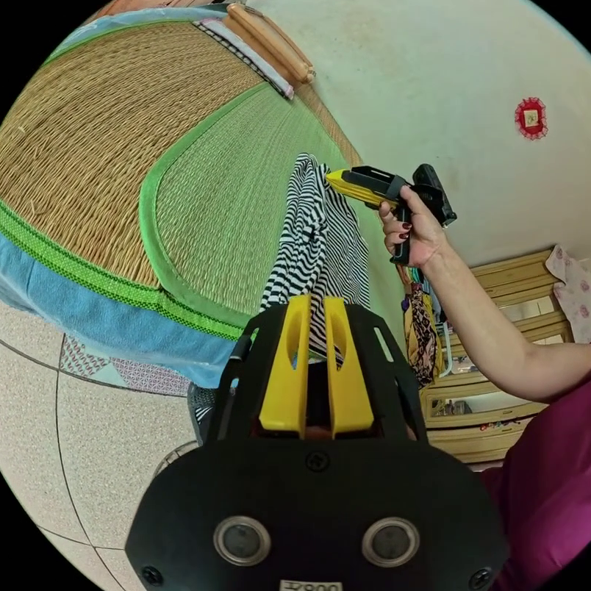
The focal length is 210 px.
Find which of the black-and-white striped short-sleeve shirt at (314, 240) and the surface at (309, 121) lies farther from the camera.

surface at (309, 121)

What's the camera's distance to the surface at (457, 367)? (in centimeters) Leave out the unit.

156.4

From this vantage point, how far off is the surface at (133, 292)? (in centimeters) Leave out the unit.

13.8

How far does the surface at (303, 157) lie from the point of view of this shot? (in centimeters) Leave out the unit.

41.4

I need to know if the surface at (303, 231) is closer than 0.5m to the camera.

yes

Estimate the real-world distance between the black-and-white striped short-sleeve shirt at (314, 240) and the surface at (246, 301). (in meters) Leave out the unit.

0.174

